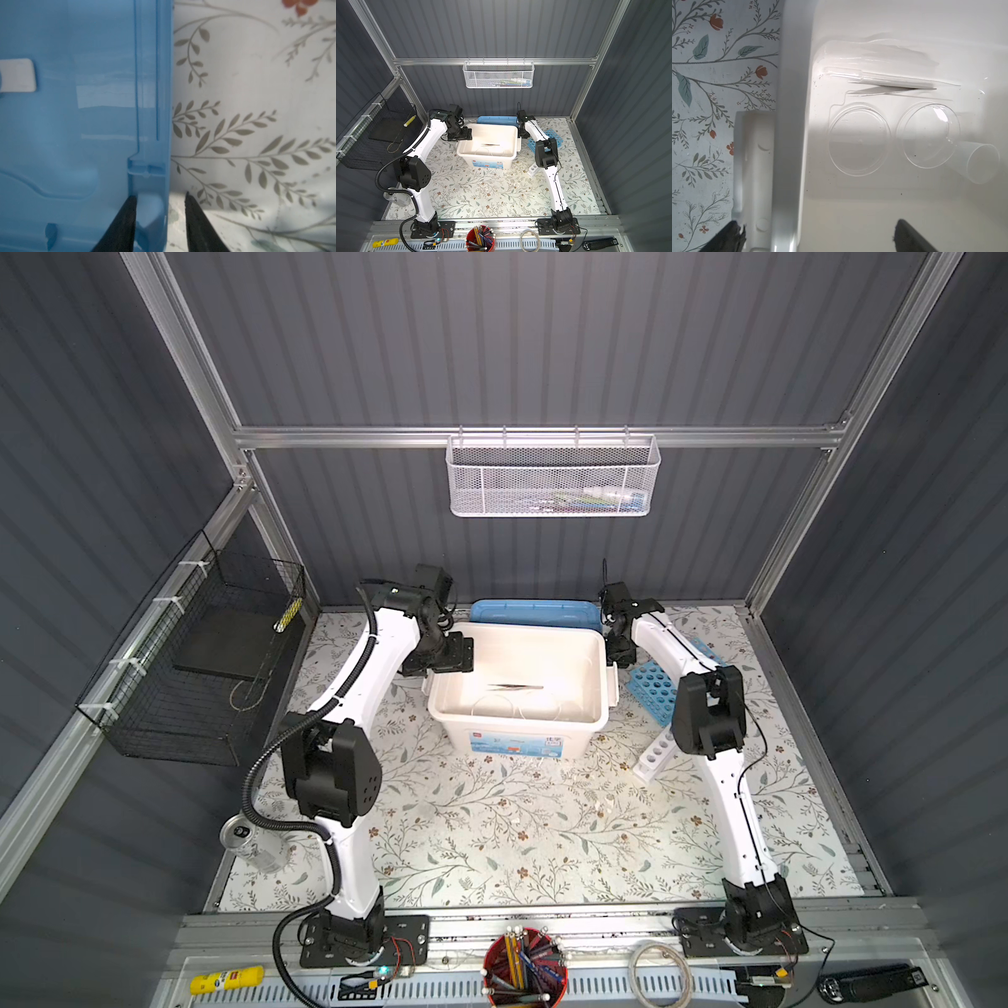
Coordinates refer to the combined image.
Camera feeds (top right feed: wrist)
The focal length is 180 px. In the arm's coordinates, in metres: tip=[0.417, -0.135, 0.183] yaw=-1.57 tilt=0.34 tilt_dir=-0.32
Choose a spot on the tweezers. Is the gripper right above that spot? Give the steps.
Tweezers: at (912, 89)
Where the gripper would land: (801, 149)
Gap right in the image ~ 0.145 m
Gap up in the image ~ 0.079 m
Image right, in the arm's axes = (cos(yaw), sin(yaw)) = (cos(-1.57), sin(-1.57)) = (0.001, -1.000)
Image up, in the arm's axes = (-sin(yaw), cos(yaw)) = (1.000, 0.001)
Move = gap right * image right + gap up * image up = 0.145 * (0.001, -1.000) + 0.079 * (1.000, 0.001) = (0.079, -0.145) m
Target = tip + move = (0.417, -0.135) + (0.079, -0.145) = (0.496, -0.280) m
Distance to move = sqrt(0.079**2 + (-0.145)**2) = 0.165 m
Lined up (within 0.02 m)? 0.165 >= 0.02, so no
